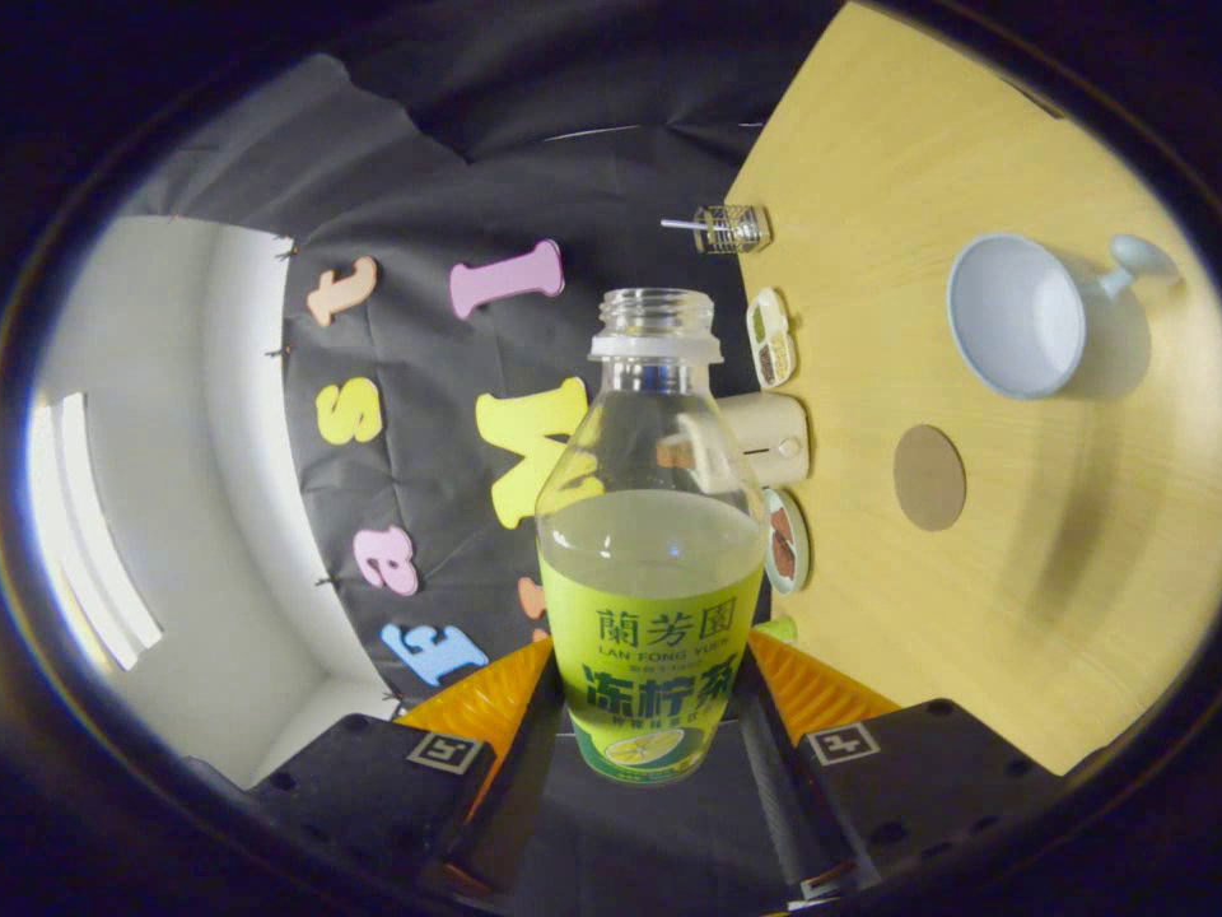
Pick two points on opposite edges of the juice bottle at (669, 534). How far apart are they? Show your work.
Physical size: about 5.1 cm
Edge pixels: (539, 544), (765, 527)
Size in the image = sqrt((765 - 539)^2 + (544 - 527)^2) = 227 px
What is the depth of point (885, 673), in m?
0.386
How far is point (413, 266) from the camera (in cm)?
79.5
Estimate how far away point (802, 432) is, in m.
0.526
